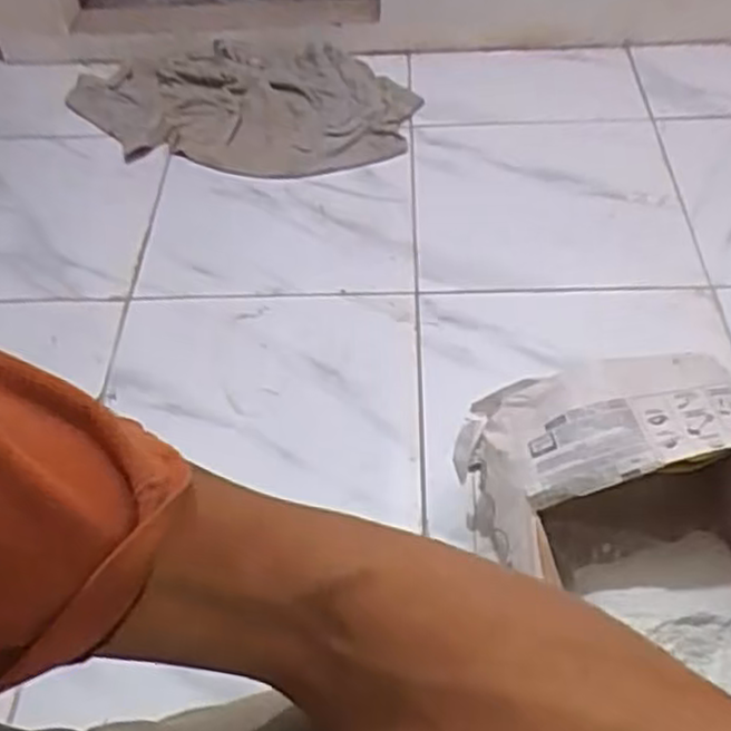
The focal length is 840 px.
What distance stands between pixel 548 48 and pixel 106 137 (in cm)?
78.2

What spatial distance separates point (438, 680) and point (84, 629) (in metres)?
0.11

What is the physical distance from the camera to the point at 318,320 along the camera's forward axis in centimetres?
111.6

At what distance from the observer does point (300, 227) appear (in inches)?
49.23

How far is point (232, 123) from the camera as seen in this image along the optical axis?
1.43m

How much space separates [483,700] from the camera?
26.1 centimetres

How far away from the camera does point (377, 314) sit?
1.12 meters

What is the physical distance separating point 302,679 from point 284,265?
93.6cm

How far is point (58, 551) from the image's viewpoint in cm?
22.6

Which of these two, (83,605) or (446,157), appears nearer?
(83,605)

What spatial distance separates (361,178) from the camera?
129.2 cm

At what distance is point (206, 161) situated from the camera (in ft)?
4.51

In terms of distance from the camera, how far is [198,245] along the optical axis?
4.004 feet

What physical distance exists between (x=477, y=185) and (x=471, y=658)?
1094 millimetres

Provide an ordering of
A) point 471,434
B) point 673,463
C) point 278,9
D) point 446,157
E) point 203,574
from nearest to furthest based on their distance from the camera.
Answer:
point 203,574
point 673,463
point 471,434
point 446,157
point 278,9

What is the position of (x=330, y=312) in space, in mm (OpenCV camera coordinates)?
(-47, -71, 1127)

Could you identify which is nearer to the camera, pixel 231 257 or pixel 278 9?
pixel 231 257

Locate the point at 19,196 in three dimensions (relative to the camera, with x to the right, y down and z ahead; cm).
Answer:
(-54.9, -26.8, 134.1)

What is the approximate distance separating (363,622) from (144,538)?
0.08 m

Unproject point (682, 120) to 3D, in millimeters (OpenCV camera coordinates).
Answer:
(513, -395, 1361)

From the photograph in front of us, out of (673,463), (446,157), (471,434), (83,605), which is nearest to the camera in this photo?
(83,605)

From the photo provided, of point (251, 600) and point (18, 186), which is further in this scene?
point (18, 186)

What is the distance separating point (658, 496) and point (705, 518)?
0.175 ft
